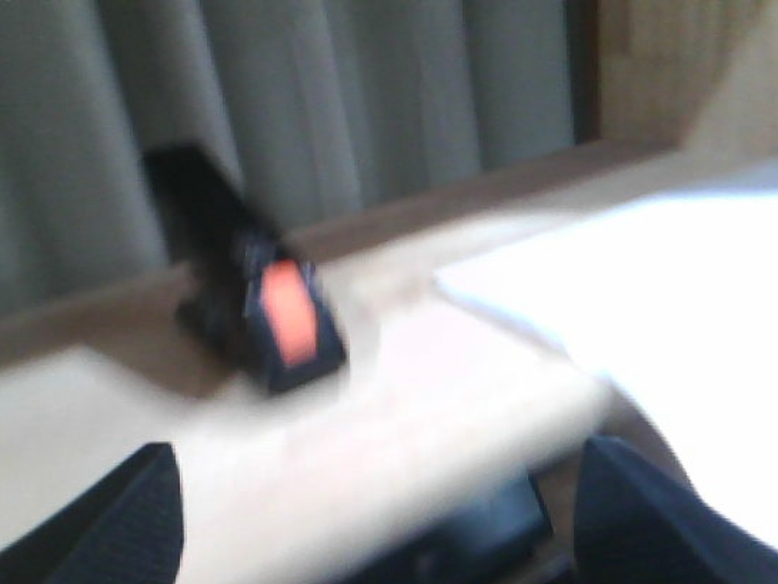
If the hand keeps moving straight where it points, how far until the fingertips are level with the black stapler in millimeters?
Only counting the approach direction, the black stapler is forward of the fingertip plane by 170 mm.

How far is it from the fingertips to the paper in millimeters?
The straight-line distance between the gripper tips and the paper is 266 mm.

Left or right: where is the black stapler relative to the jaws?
With the gripper as reference, the black stapler sits to the left.

